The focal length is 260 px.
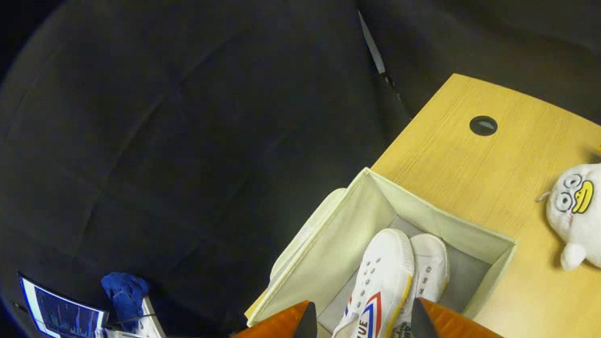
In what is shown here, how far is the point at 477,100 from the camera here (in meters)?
0.48

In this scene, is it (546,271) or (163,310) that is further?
(163,310)

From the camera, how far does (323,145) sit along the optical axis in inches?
36.92

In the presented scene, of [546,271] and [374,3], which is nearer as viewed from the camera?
[546,271]

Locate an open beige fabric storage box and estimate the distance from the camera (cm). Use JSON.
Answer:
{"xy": [334, 238], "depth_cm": 30.7}

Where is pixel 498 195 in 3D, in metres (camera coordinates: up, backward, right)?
(-0.042, -0.341, 0.320)

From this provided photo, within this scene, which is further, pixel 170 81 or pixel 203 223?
pixel 203 223

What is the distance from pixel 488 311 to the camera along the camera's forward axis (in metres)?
0.24

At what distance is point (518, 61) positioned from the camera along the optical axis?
395 mm

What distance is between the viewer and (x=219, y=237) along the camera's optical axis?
0.89 metres

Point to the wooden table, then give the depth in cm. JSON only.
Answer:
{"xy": [482, 175], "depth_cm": 37.8}

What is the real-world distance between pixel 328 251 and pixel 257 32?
0.67m

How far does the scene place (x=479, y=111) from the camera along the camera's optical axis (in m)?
0.46

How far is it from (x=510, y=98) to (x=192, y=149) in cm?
83.3

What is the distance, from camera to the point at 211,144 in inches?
29.44

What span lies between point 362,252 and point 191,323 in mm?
1002

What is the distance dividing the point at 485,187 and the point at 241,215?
76.6 centimetres

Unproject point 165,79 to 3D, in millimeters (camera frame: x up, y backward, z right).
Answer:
(276, -595, -370)

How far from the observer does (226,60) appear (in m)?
0.65
